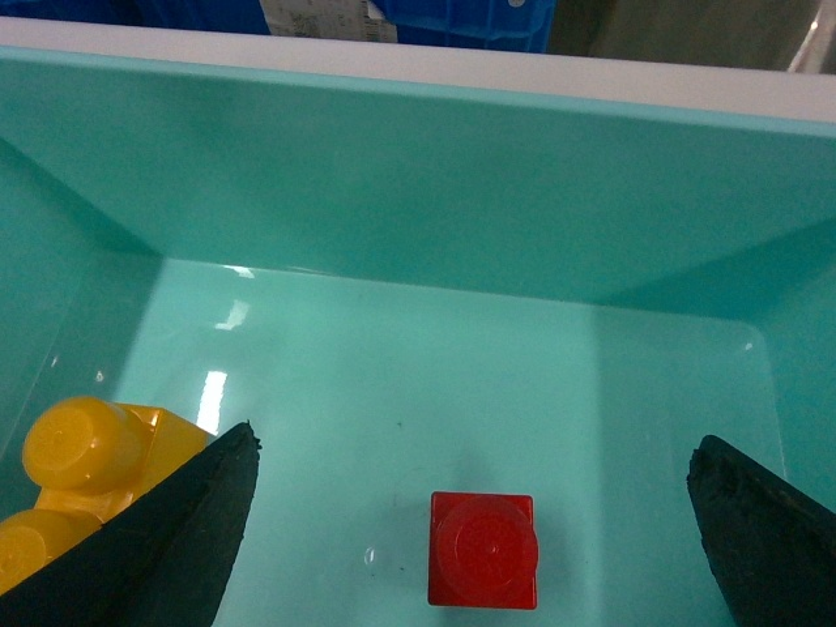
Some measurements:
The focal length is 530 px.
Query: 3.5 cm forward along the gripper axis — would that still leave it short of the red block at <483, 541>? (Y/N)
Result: N
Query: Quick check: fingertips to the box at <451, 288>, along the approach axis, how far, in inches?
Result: 5.2 in
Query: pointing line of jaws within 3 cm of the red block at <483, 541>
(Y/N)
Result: N
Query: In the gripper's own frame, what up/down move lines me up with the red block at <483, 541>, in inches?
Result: 1.9 in down
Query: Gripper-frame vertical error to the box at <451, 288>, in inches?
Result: 1.2 in down
